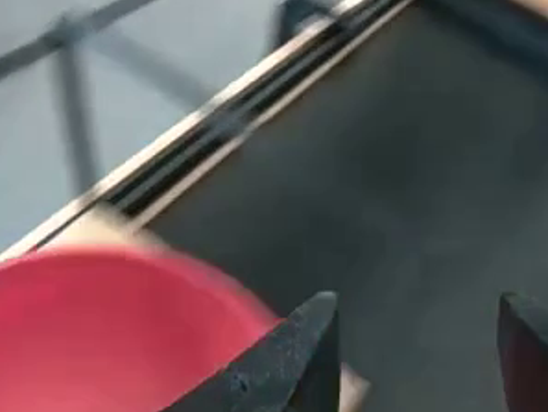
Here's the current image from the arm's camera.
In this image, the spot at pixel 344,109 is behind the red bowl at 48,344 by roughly 23.8cm.
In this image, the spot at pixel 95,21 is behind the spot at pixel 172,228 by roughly 146.7cm.
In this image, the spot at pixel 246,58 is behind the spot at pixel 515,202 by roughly 138.4cm.
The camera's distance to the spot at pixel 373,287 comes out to 41.8cm.
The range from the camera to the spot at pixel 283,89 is 52.5cm.
